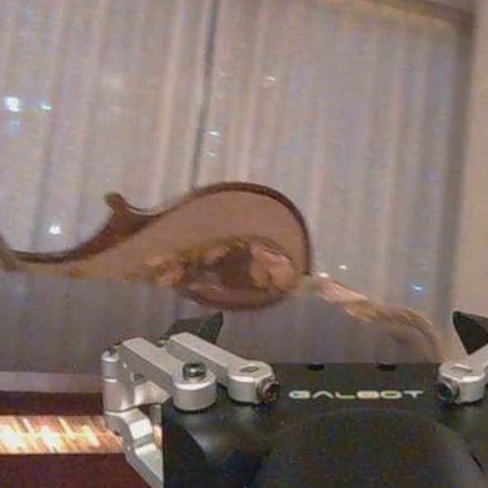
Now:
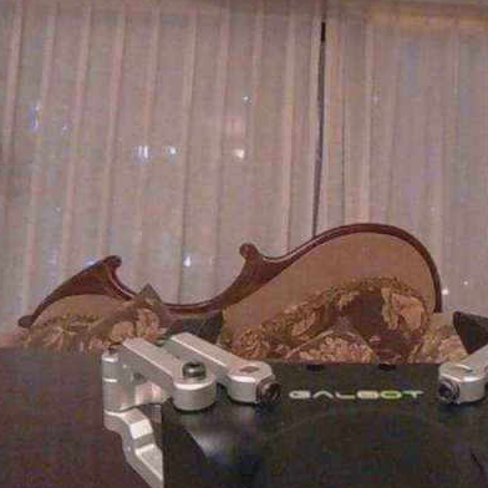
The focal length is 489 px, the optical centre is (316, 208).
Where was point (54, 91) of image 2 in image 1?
out of view
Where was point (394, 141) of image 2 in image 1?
[280, 108]
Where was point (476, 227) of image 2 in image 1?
[351, 200]
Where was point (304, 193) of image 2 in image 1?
[183, 150]
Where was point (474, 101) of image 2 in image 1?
[361, 79]
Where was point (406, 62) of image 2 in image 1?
[299, 31]
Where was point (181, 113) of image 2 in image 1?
[50, 48]
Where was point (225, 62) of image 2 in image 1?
[107, 0]
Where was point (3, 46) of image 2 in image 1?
out of view
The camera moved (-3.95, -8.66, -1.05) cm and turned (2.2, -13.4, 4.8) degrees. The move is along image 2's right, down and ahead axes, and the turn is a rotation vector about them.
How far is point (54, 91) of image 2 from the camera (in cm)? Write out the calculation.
Match in image 1: out of view, so can't triangulate
Estimated depth ≈ 266.3 cm
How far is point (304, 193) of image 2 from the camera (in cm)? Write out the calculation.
Match in image 1: (183, 150)
Lens distortion: small
Without the rotation = (183, 150) rotated by (-2.2, 13.4, -4.8) degrees = (297, 177)
Disparity in y = 177 − 193 = -16 px
Pixels from centre = 177 − 208 = -31 px
Depth = (focal length × move down − pixels from centre × move ahead) / disparity = (489 × (-8.66) − (-31) × (-1.05)) / (-16) = (-4234.74 − 32.55) / (-16) = -4267.29 / (-16) = 266.7 cm
